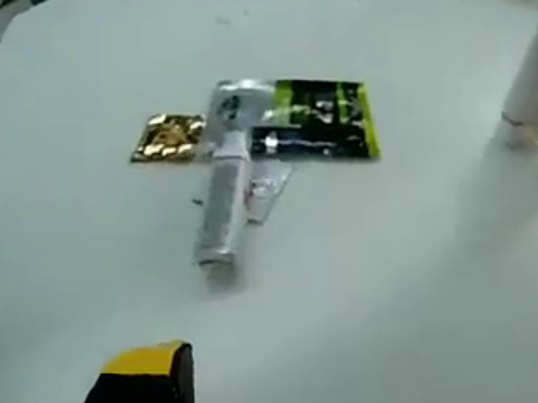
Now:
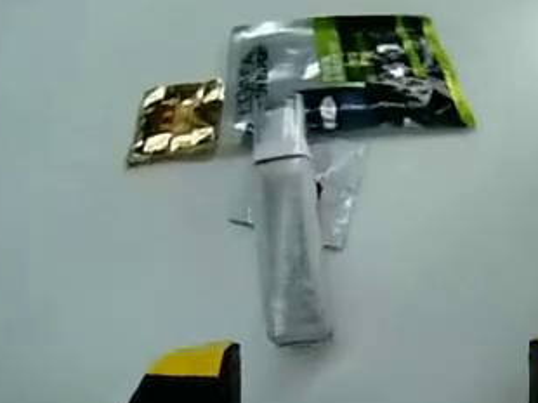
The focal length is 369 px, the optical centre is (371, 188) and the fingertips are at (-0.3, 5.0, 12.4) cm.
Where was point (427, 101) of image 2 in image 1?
[345, 140]
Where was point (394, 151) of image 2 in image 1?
[314, 171]
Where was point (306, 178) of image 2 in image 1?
[241, 172]
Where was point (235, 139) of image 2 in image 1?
[206, 152]
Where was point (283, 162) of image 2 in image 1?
[229, 160]
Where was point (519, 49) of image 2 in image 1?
[436, 108]
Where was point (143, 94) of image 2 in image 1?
[148, 118]
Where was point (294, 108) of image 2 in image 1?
[246, 133]
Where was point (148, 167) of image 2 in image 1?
[145, 164]
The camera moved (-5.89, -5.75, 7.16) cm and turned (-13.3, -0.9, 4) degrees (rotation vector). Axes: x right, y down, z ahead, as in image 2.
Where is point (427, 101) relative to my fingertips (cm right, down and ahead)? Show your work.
In image 1: (345, 140)
Lens distortion: small
Corrected for the turn = (345, 140) rotated by (13.3, 0.9, -4) degrees = (343, 51)
Disparity in x = 343 - 427 = -84 px
Pixels from centre = 343 - 371 = -28 px
Depth = (focal length · move right - pixels from centre · move ahead) / disparity = (369 · (-5.89) - (-28) · 7.16) / (-84) = (-2173.41 - (-200.48)) / (-84) = -1972.93 / (-84) = 23.5 cm
Right of the camera ≈ 3.7 cm
Down from the camera ≈ -5.7 cm
From the fingertips = (right, down, depth) - fingertips = (3.7, -5.7, 23.5) - (-0.3, 5.0, 12.4) = (4.0, -10.7, 11.1) cm
Between the fingers? no
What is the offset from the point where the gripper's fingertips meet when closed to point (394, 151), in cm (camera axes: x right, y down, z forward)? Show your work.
In image 1: (314, 171)
Lens distortion: small
Corrected for the turn = (314, 171) rotated by (13.3, 0.9, -4) degrees = (314, 87)
Disparity in x = 314 - 394 = -80 px
Pixels from centre = 314 - 371 = -57 px
Depth = (focal length · move right - pixels from centre · move ahead) / disparity = (369 · (-5.89) - (-57) · 7.16) / (-80) = (-2173.41 - (-408.12)) / (-80) = -1765.29 / (-80) = 22.1 cm
Right of the camera = (x - centre x) · depth / focal length = (394 - 371) · 22.1 / 369 = 1.4 cm
Down from the camera = (y - centre y) · depth / focal length = (151 - 188) · 22.1 / 369 = -2.2 cm
From the fingertips = (right, down, depth) - fingertips = (1.4, -2.2, 22.1) - (-0.3, 5.0, 12.4) = (1.7, -7.2, 9.7) cm
Between the fingers? no
